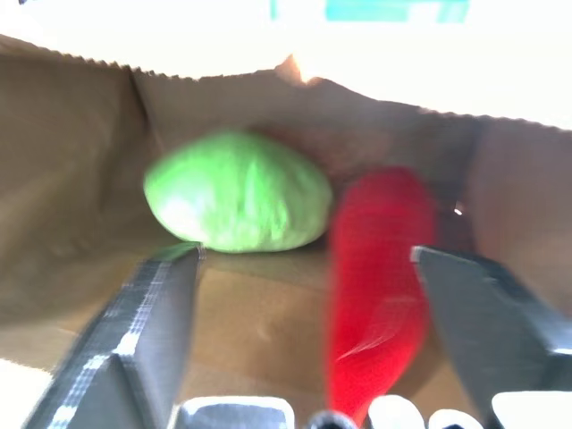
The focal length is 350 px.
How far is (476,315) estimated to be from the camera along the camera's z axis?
7.8 cm

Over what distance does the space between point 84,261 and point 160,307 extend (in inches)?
6.51

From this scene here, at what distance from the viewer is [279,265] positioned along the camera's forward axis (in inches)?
8.11

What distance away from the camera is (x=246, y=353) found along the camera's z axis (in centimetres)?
16.7

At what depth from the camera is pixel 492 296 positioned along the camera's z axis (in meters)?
0.074

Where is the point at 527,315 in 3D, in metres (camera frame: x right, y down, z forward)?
(0.047, 0.019, 0.066)

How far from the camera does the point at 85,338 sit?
64mm

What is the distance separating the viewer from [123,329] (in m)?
0.063

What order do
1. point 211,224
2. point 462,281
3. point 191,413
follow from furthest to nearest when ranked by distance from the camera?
1. point 211,224
2. point 462,281
3. point 191,413

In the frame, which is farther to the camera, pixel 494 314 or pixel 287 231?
pixel 287 231

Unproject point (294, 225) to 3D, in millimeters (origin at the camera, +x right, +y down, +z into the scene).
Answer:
(7, 6, 187)

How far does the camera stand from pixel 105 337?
0.205ft

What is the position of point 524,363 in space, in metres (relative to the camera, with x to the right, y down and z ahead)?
(0.046, 0.028, 0.066)

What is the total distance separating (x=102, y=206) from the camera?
0.773ft

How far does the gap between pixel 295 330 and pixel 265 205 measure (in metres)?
0.064

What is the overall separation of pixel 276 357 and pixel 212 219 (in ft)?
0.238

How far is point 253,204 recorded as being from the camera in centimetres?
17.7

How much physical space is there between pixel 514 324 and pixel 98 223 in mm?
230

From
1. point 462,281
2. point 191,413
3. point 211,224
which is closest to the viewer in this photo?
point 191,413

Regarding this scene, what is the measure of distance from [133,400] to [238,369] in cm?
10.7

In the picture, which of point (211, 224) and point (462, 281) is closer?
point (462, 281)

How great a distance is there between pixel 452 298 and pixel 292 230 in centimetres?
10.7

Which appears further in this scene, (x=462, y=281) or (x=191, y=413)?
(x=462, y=281)
